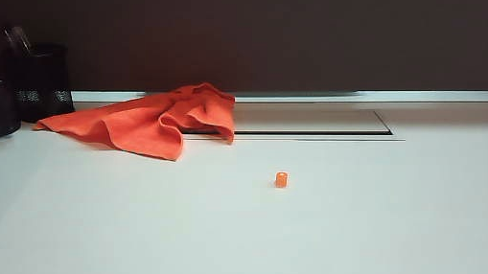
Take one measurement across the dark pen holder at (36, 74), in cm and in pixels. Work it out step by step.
True size: about 10.9 cm
Edge pixels: (33, 46), (48, 116)
Size in pixels = sqrt((48 - 33)^2 + (116 - 46)^2) = 72 px
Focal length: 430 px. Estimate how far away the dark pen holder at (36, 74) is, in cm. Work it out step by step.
Depth = focal length * true size / size in pixels = 430 * 10.9 / 72 = 65.1 cm
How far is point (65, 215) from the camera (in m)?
0.426
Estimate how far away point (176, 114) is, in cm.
61.4
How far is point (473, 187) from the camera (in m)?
0.462
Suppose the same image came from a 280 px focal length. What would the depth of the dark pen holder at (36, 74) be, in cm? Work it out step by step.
Depth = focal length * true size / size in pixels = 280 * 10.9 / 72 = 42.4 cm
